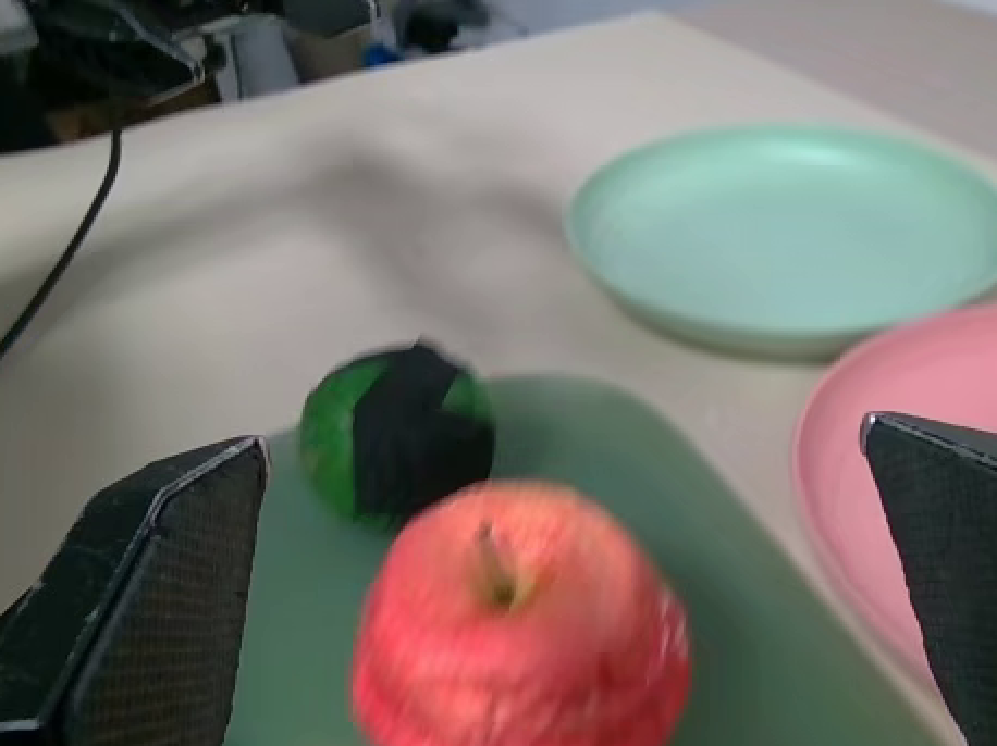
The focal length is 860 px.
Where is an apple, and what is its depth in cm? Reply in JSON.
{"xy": [523, 657], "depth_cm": 17.8}
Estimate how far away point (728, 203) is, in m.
0.443
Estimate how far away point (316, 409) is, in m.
0.265
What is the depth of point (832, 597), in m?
0.247
